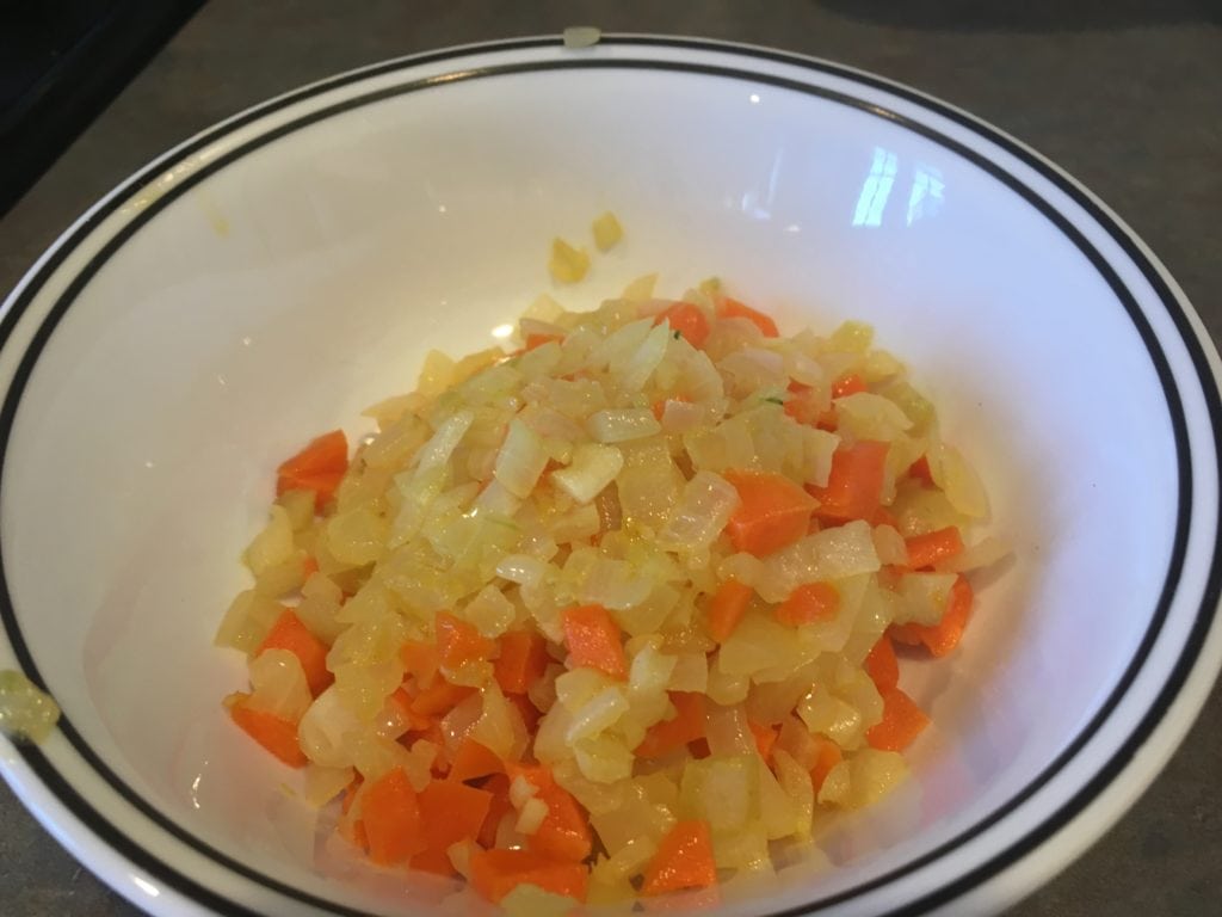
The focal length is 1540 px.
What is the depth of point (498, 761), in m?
0.213
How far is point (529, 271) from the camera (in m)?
0.285
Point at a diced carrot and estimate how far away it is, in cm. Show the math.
Pixel: (523, 872)
Opposite edges: (470, 869), (588, 879)
Size in the image = sqrt((588 - 470)^2 + (879 - 869)^2) = 118 px
Actual size: about 1.5 cm
Depth = focal length * actual size / size in the image = 1540 * 1.5 / 118 = 19.6 cm
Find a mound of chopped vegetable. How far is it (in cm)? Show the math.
Pixel: (609, 603)
Opposite edges: (236, 719), (975, 480)
Size in the image = sqrt((975 - 236)^2 + (719 - 480)^2) = 777 px
Actual size: about 11.0 cm
Depth = focal length * actual size / size in the image = 1540 * 11.0 / 777 = 21.8 cm
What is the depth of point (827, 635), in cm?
21.2
